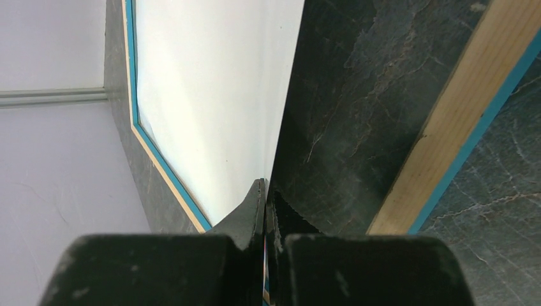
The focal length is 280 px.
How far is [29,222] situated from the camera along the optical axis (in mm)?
566

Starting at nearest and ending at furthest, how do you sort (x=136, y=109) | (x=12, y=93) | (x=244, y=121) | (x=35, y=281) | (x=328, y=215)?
(x=328, y=215) < (x=244, y=121) < (x=136, y=109) < (x=35, y=281) < (x=12, y=93)

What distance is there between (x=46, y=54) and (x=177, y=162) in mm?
499

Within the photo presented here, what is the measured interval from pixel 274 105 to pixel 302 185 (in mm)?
60

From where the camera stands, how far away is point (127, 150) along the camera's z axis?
2.038 ft

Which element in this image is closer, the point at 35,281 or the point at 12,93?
the point at 35,281

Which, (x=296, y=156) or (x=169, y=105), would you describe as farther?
(x=169, y=105)

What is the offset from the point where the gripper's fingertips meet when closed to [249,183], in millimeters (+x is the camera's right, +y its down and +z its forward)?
(-15, 9, 91)

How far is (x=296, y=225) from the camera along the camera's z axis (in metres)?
0.084

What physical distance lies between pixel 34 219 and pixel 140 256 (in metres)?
0.730

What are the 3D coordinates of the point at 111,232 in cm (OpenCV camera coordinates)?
(-36.0, 17.9, 62.5)

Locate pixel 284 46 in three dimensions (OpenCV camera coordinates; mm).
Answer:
(10, -70, 179)

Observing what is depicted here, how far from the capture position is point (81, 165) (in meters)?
0.661

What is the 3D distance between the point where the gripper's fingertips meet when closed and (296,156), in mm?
49

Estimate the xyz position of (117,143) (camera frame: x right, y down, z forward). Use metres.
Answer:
(-0.402, -0.029, 0.724)

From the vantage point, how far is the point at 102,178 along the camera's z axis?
0.669 m

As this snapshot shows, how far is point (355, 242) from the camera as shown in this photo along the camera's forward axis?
34 mm

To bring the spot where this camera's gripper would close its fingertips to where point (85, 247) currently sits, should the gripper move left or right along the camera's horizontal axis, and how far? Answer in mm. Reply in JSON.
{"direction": "left", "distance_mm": 21}

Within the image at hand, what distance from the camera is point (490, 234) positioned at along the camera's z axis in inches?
4.37

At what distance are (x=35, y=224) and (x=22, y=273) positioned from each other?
0.094 m

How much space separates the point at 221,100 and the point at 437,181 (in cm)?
19.2

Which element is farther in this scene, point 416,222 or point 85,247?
point 416,222

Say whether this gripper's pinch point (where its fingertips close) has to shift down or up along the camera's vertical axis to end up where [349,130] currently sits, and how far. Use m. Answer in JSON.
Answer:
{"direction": "up", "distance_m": 0.030}

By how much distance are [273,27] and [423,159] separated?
0.129 m

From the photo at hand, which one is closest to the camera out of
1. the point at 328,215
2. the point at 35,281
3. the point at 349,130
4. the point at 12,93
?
the point at 349,130

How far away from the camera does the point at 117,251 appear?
0.033 meters

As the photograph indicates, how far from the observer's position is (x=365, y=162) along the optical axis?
0.490ft
